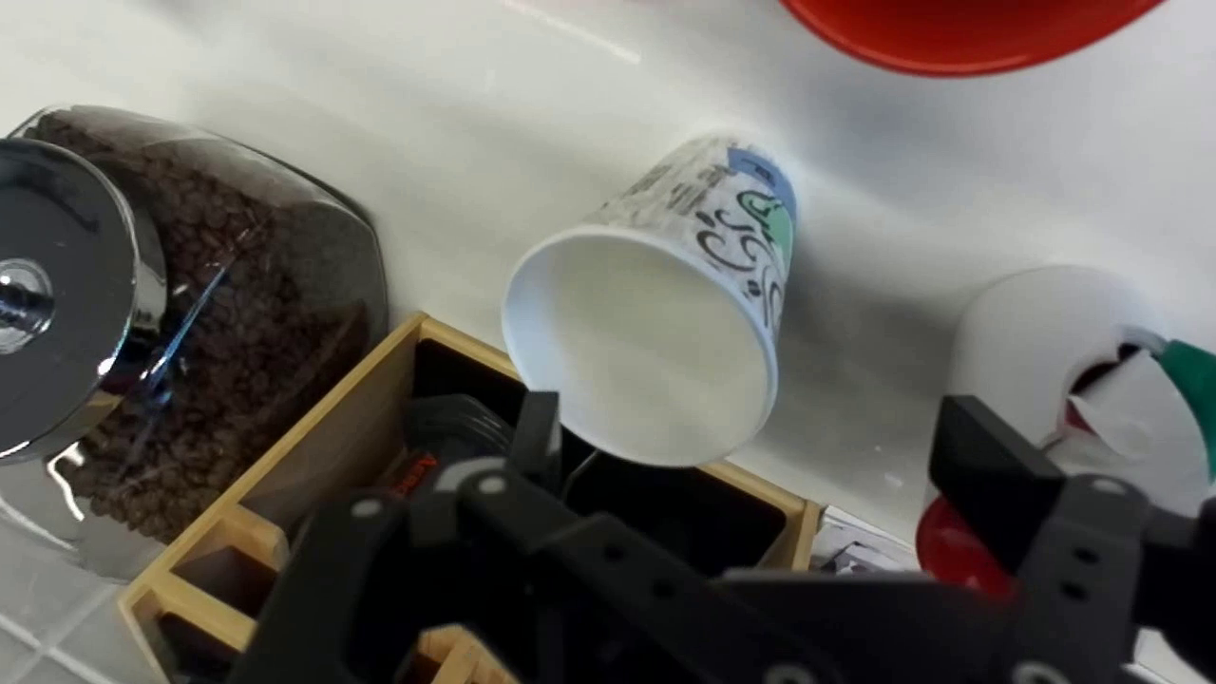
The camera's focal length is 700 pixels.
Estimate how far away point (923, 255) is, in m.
0.277
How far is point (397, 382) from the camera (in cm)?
37.8
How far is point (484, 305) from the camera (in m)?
0.389
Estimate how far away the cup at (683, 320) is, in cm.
20.8
